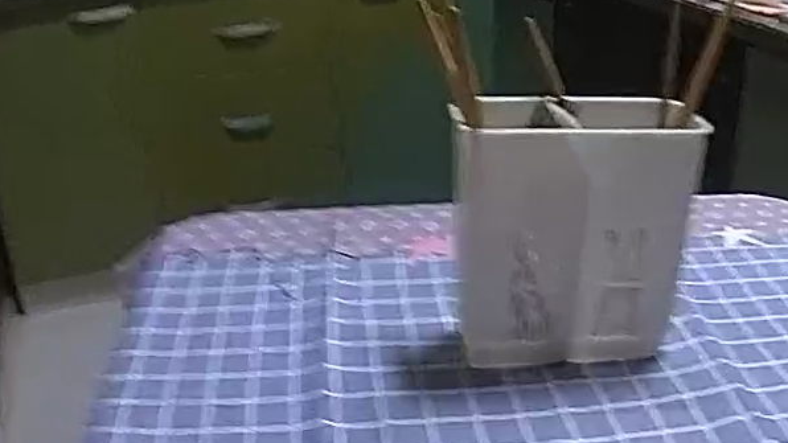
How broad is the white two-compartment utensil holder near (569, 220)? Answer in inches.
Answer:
Probably around 5.4 in.
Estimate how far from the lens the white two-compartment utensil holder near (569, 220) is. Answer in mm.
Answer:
I'd say 463 mm.
